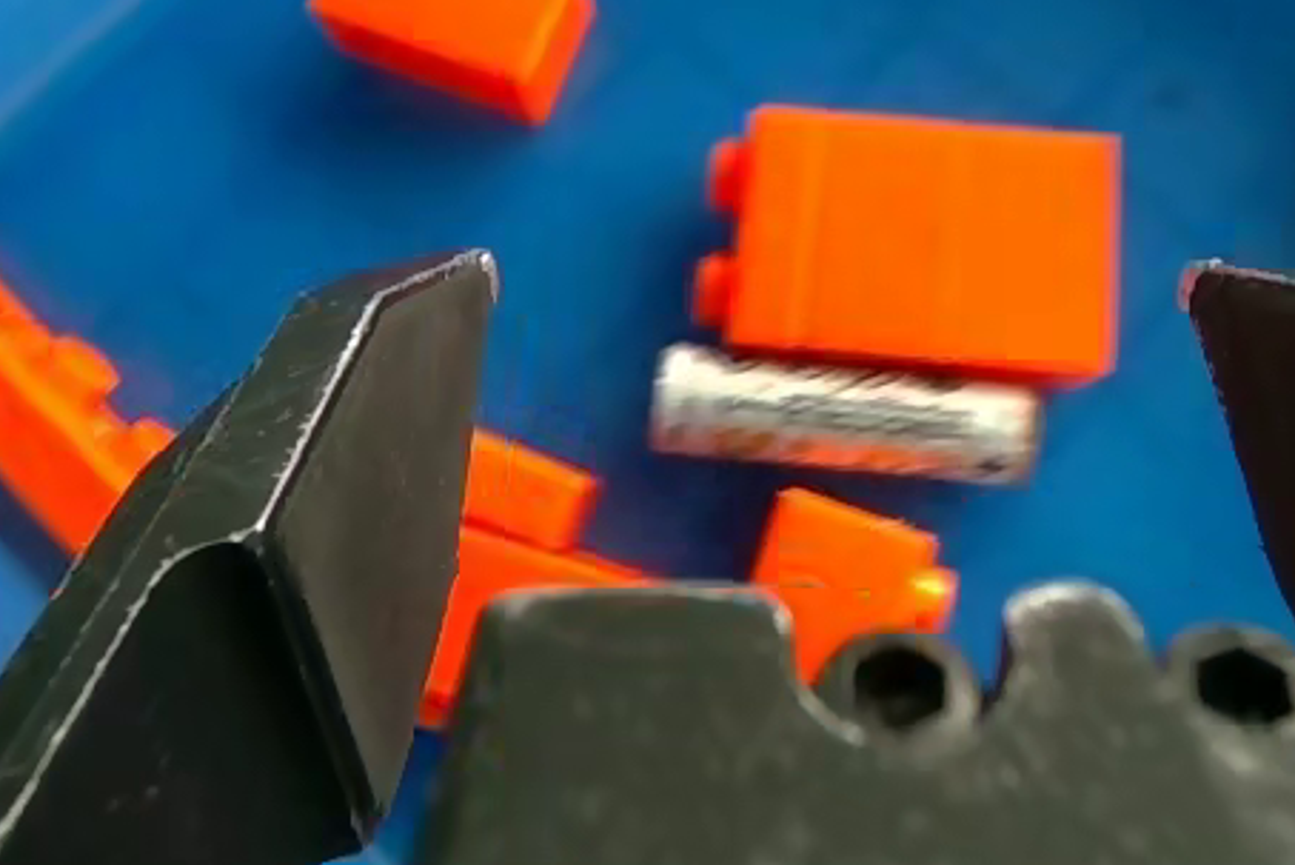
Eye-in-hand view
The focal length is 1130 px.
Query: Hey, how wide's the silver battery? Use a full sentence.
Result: To grasp the silver battery, the gripper must open about 1.2 cm.
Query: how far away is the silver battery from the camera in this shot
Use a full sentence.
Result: The silver battery lies at roughly 14.3 cm from the camera.
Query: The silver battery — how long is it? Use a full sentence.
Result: Taking its longest dimension, the silver battery measures about 4.9 cm.
